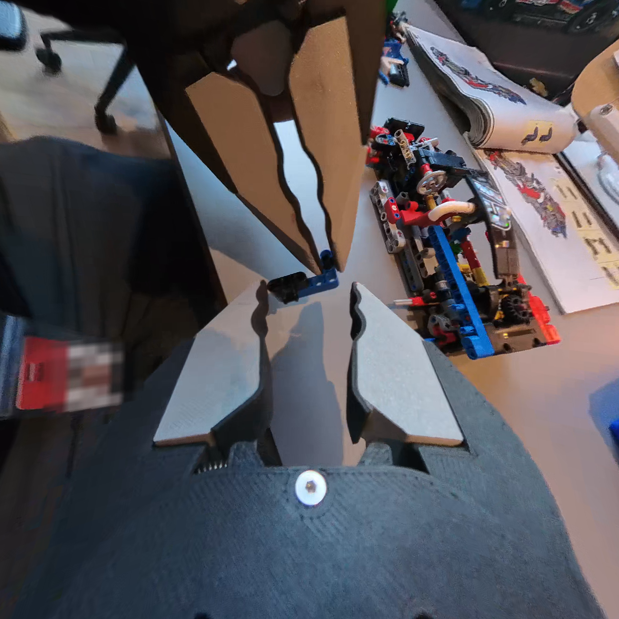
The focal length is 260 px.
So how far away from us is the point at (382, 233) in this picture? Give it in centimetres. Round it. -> approximately 25 cm
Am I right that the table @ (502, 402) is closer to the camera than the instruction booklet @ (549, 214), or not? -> yes
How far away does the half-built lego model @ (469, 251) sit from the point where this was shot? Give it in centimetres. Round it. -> approximately 21 cm
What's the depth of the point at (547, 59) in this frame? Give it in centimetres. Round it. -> approximately 45 cm
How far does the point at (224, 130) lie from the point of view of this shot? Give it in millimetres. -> approximately 107 mm
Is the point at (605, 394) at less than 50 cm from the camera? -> yes
